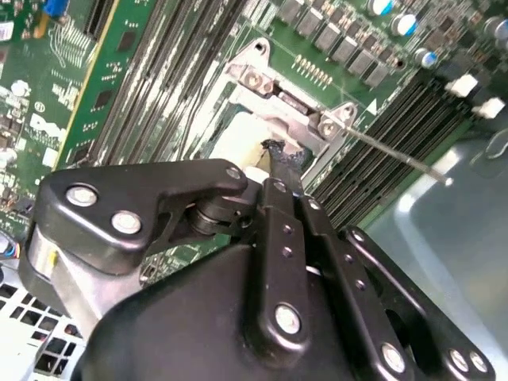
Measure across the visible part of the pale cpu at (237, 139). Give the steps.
Real size ≈ 2.3 cm
Endpoints: (223, 131), (261, 153)
Size in pixels = √((261 - 223)² + (153 - 131)²) = 44 px
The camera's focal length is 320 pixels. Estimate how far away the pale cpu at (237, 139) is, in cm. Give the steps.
Depth = focal length · real size / size in pixels = 320 · 2.3 / 44 = 16.7 cm
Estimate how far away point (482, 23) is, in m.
0.14
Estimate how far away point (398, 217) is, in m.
0.19
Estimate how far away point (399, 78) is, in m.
0.16
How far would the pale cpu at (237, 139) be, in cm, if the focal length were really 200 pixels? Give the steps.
Depth = focal length · real size / size in pixels = 200 · 2.3 / 44 = 10.5 cm
